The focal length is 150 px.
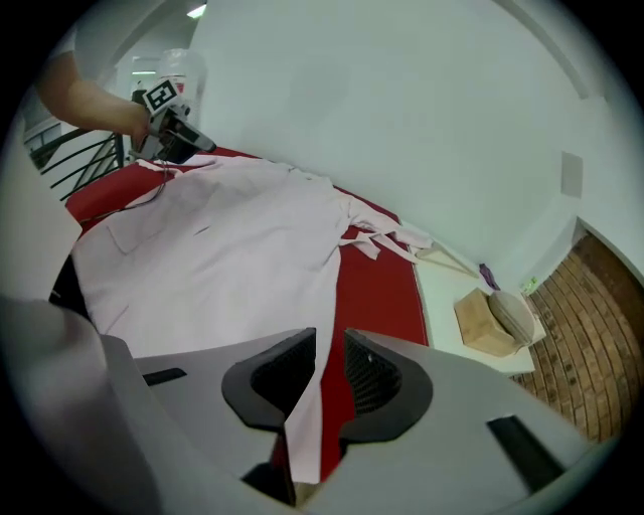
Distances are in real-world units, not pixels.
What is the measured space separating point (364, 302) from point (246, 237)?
0.228m

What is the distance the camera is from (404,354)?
6.8 cm

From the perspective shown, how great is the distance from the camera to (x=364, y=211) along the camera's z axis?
19.23 inches

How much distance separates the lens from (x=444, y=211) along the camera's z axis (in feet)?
1.936

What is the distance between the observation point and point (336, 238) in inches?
12.24

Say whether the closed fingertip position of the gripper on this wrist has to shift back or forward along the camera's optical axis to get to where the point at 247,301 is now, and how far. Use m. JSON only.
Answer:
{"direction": "forward", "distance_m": 0.065}

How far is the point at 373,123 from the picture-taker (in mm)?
474

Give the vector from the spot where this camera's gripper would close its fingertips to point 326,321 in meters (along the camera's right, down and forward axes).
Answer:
(0.005, 0.032, 0.082)

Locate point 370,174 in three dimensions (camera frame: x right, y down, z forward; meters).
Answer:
(0.183, -0.352, 0.598)

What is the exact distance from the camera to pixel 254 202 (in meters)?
0.331

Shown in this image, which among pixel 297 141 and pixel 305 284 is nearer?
pixel 305 284

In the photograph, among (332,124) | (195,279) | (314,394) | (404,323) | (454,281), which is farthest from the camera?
(332,124)

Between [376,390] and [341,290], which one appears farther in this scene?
[341,290]

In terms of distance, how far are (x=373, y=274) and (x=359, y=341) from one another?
0.746ft

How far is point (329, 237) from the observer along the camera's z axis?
30.4 cm

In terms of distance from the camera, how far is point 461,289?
1.268 ft

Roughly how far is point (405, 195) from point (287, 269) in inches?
24.61

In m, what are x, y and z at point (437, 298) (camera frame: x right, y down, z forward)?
(0.262, 0.101, 0.315)

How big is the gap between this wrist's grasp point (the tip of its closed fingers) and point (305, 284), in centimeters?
11.3

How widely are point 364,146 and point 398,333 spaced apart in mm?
659

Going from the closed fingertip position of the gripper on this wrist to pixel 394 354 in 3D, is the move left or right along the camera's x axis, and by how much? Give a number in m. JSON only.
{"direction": "right", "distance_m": 0.042}

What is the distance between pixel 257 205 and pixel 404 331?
39.2cm

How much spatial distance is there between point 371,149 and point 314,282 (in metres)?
0.605

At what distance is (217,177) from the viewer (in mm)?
360

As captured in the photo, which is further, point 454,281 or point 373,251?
point 454,281

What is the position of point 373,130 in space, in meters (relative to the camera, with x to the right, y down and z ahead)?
(0.181, -0.501, 0.490)

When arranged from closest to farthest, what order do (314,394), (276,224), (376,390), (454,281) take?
1. (376,390)
2. (314,394)
3. (276,224)
4. (454,281)
